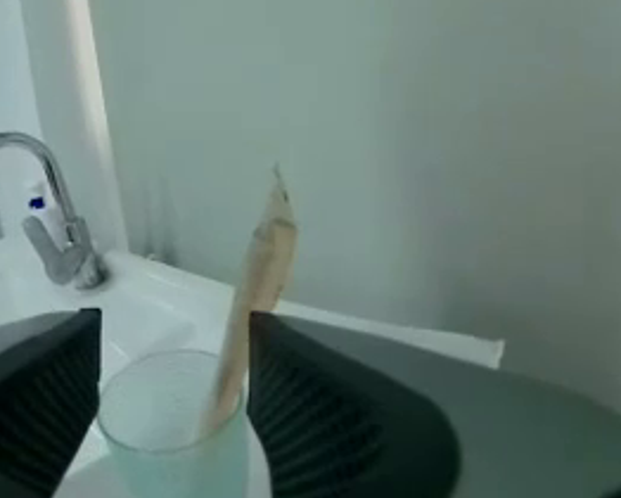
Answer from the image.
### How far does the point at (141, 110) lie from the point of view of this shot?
~24.2 inches

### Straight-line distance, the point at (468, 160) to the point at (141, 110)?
~22.6 inches

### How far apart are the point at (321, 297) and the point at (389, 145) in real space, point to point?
~9.6 inches

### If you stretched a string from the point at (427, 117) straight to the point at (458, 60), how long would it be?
~2.6 inches

